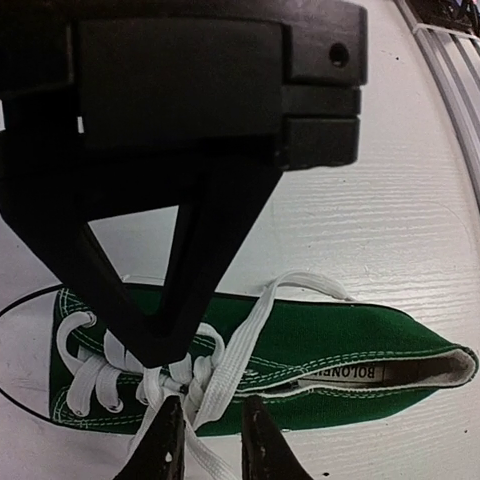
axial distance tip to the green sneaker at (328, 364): 1.5 in.
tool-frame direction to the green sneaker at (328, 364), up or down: Down.
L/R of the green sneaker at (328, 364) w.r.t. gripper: Right.
